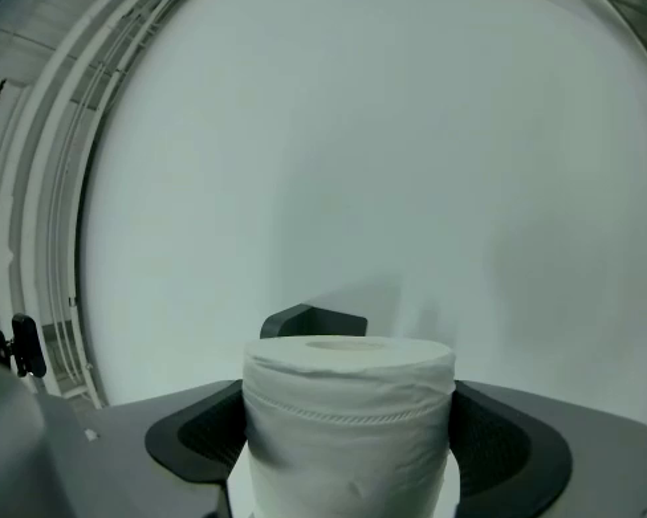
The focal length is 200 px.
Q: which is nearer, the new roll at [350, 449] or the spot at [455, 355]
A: the new roll at [350, 449]
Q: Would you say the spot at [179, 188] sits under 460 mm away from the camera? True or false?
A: true
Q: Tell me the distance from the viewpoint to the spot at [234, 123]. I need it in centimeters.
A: 26.9 cm
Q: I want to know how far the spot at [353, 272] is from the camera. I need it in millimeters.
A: 231 mm
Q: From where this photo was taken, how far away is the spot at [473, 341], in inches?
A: 7.4 in
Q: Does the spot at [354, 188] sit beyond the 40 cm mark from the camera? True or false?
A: false
